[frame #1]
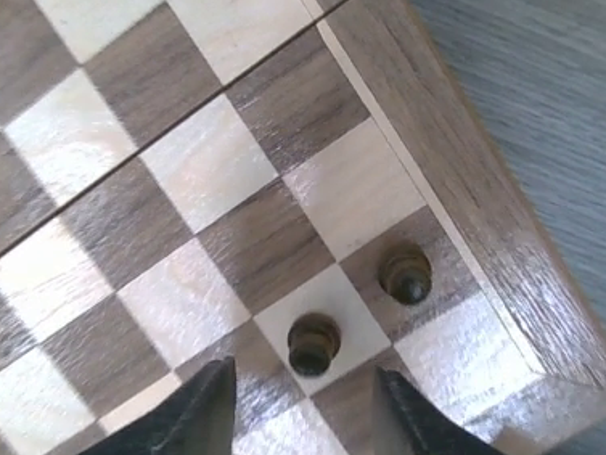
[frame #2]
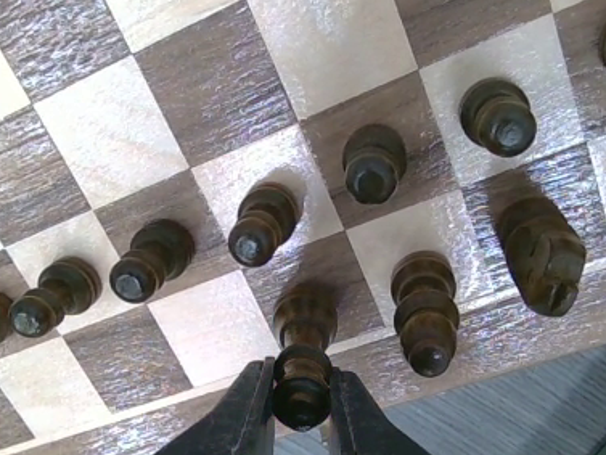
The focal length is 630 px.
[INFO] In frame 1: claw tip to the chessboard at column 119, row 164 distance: 3.4 in
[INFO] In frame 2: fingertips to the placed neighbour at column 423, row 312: 1.4 in
